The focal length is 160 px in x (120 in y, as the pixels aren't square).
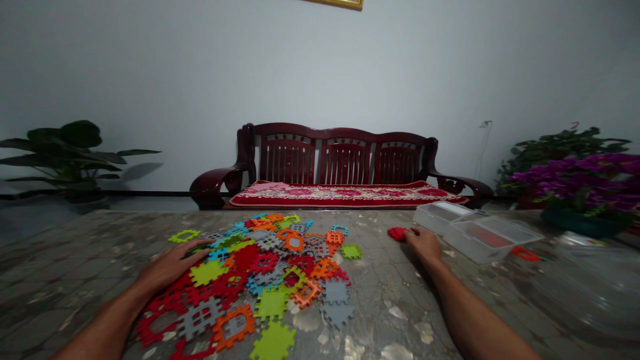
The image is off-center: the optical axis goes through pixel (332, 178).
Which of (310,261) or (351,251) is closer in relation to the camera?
(310,261)

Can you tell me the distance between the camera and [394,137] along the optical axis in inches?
56.43

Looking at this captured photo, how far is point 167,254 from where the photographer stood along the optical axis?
325mm

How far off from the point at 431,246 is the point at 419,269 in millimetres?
73

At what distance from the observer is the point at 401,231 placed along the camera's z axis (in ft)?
1.643

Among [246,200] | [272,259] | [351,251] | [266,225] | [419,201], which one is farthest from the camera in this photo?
[419,201]

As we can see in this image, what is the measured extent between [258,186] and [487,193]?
1.635 metres

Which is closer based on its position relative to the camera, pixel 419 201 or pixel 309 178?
pixel 419 201

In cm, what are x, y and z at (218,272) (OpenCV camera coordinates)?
(-23.5, 25.9, 32.6)

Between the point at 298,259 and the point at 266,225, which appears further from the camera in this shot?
the point at 266,225

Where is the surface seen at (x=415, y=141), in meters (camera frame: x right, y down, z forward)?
(0.798, -0.460, 1.505)

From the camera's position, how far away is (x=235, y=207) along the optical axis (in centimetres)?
87.1

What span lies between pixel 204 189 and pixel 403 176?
153.6cm

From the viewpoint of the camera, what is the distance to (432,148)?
4.882 feet

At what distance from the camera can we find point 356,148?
4.639 feet

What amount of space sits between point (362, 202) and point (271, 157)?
88.9 cm

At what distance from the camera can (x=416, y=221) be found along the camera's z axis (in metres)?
0.590

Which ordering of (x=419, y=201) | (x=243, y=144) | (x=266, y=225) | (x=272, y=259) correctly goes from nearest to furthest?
(x=272, y=259)
(x=266, y=225)
(x=419, y=201)
(x=243, y=144)

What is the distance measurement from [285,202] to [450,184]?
1.346 metres

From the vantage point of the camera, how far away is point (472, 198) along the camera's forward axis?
1086 mm

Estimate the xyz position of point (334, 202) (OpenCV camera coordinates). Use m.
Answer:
(0.012, 0.198, 0.963)

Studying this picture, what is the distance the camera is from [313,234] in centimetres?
47.6

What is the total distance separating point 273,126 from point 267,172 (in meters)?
0.500
